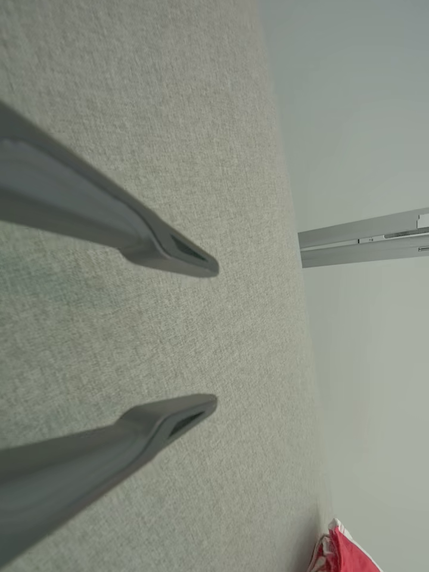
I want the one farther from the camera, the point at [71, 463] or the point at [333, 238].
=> point at [333, 238]
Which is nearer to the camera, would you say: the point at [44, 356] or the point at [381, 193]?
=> point at [44, 356]
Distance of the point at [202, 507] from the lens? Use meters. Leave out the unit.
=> 0.165
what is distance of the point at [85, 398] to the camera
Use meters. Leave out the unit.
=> 0.119
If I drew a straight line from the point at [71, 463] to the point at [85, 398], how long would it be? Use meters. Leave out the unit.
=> 0.065
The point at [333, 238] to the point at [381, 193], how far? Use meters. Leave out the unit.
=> 0.113
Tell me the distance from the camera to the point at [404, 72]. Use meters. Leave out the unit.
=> 0.470
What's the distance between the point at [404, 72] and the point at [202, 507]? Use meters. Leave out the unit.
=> 0.641
